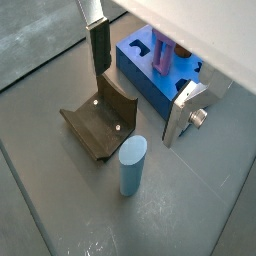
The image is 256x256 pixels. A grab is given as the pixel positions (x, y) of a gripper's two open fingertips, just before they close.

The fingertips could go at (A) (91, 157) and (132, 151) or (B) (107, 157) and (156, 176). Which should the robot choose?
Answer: B

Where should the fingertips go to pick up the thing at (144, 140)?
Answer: [[112, 160], [150, 165]]

